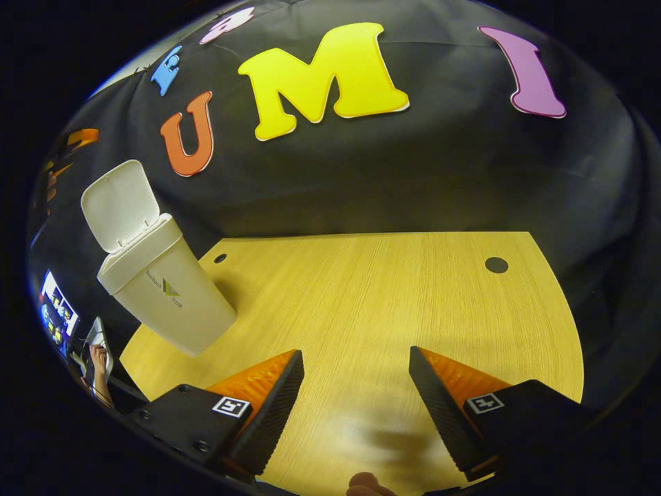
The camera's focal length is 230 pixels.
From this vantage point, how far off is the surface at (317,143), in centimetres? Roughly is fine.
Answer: Approx. 42 cm.
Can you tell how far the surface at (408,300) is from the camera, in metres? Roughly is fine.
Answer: Approx. 0.38 m.
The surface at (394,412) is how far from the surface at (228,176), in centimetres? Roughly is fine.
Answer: Approx. 72 cm.
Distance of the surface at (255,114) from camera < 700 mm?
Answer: Yes.
